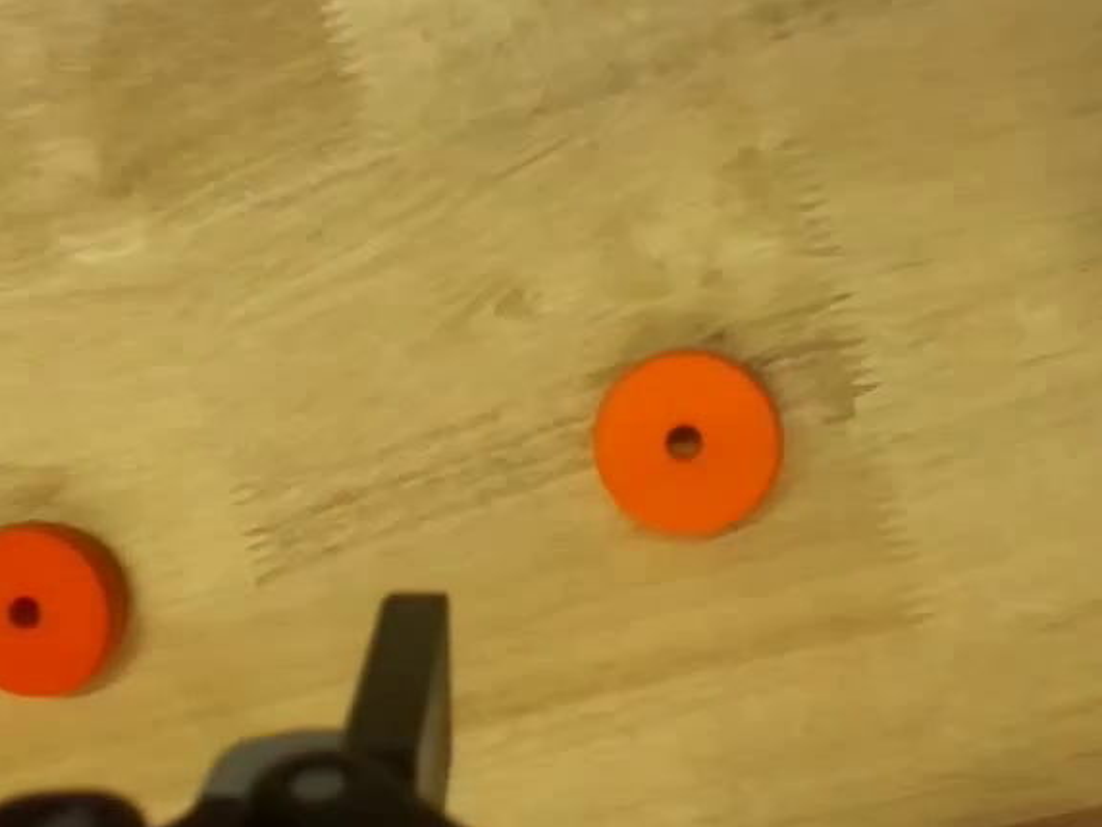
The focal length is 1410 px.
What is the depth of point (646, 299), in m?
0.288
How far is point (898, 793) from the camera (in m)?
0.295
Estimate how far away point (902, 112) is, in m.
0.280
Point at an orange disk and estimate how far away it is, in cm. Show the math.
Location: (684, 419)
Endpoints: (594, 443), (781, 443)
Size in pixels = 781 - 594 = 187 px
Real size ≈ 3.7 cm
Depth = focal length · real size / size in pixels = 1410 · 3.7 / 187 = 27.9 cm
